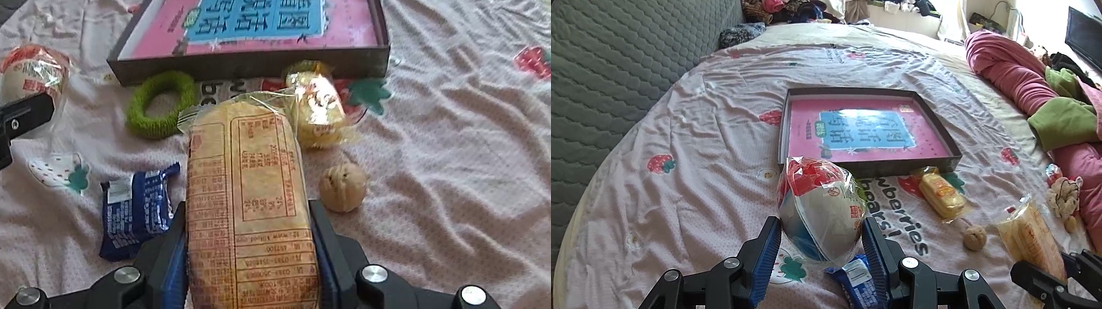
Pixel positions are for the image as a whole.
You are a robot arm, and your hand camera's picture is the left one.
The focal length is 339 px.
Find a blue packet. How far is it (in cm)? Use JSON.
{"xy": [136, 211], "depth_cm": 23.2}
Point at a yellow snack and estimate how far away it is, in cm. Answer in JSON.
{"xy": [319, 108], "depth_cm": 26.3}
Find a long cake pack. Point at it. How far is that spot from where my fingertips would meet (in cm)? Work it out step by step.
Where the fingertips would meet: at (255, 216), depth ≈ 12.9 cm
Long cake pack: at (253, 211), depth ≈ 9.9 cm
Ahead = object depth − fingertip depth = 9.9 − 12.9 = -3.0 cm
Right of the fingertips ≈ -0.1 cm
Down from the fingertips ≈ -1.0 cm
Distance = √(ahead² + right² + down²) = √((-3.0)² + (-0.1)² + (-1.0)²) = 3.2 cm
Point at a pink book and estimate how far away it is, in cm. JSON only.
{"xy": [271, 14], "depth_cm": 40.8}
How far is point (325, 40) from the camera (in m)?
0.359
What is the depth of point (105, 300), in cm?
6.5
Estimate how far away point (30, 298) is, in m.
0.060
